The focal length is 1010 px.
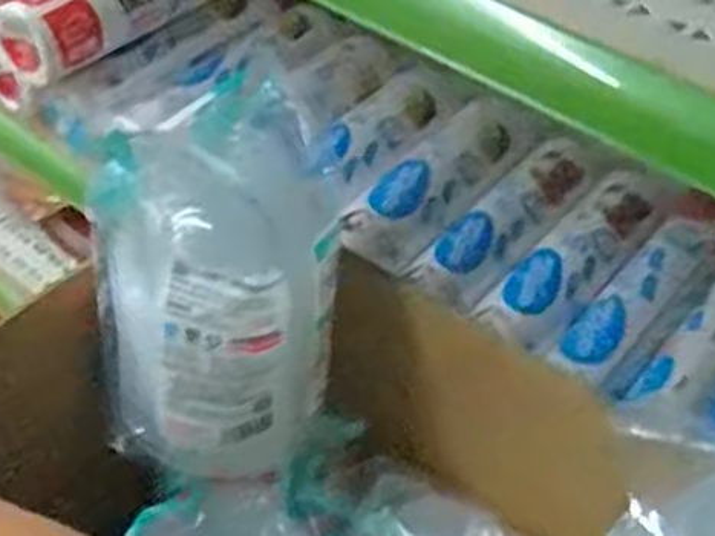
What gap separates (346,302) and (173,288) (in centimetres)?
11.1

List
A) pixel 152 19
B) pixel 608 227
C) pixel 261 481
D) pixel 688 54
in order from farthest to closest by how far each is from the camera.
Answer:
pixel 152 19
pixel 608 227
pixel 261 481
pixel 688 54

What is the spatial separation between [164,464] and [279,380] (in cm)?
9.7

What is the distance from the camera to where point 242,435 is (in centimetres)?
51.9

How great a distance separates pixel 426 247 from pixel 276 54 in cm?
23.2

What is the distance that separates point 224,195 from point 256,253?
3.2cm

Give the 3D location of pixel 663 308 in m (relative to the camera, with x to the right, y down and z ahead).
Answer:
(0.185, 0.025, 0.617)

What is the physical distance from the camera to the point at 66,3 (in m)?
0.71

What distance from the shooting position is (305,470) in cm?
56.0

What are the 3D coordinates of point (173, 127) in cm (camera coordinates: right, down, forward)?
(-8.9, -6.8, 48.9)

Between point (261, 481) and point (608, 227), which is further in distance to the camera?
point (608, 227)

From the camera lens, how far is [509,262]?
25.15 inches

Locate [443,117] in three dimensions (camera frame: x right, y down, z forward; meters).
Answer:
(0.062, -0.109, 0.734)

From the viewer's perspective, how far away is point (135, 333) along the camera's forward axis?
505 millimetres

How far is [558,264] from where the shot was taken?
63.4 centimetres

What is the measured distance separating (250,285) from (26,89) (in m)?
0.38

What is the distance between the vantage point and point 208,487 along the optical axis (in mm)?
548

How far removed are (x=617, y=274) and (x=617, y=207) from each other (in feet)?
0.19

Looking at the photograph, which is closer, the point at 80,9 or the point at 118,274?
the point at 118,274

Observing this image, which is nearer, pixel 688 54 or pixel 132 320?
pixel 688 54

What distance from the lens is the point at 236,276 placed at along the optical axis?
457 mm

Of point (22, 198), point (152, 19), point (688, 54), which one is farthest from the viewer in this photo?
point (22, 198)

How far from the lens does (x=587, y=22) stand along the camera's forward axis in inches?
15.33
